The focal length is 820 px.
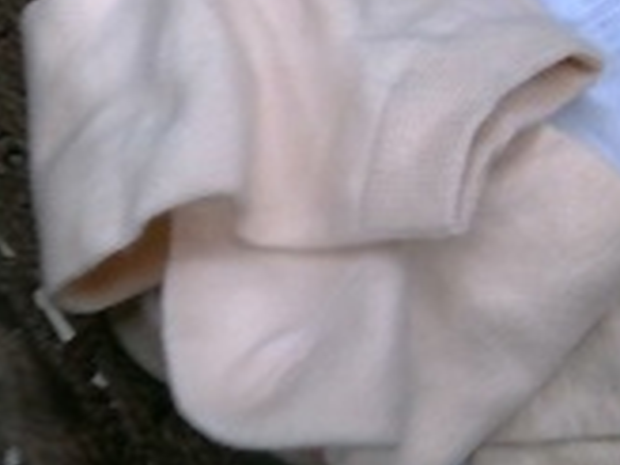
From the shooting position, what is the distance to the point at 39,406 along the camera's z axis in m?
0.158

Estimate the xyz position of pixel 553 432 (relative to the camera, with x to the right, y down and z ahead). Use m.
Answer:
(0.050, 0.041, 0.169)

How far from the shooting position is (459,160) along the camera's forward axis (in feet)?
0.503

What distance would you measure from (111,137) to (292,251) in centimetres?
4.4

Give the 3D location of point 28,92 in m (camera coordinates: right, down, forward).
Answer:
(-0.066, -0.032, 0.189)

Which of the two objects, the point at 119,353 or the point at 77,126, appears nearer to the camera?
the point at 77,126

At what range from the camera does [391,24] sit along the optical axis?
0.170 metres

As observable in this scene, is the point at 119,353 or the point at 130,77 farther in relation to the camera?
the point at 119,353

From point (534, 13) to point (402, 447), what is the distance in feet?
0.302

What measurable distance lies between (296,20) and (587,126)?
0.214 ft

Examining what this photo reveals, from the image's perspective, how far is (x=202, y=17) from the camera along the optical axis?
0.170 m

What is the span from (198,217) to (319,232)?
2.5 cm

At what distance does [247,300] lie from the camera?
0.168 metres

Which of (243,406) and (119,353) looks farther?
(119,353)

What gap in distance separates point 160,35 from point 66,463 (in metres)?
0.089

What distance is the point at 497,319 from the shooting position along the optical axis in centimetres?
16.6

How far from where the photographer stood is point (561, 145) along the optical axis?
16.6 centimetres

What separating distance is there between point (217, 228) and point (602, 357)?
0.267 ft

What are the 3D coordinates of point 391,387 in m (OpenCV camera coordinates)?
(0.016, 0.032, 0.166)

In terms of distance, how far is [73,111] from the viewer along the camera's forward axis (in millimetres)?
178

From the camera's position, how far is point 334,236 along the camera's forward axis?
6.56 inches
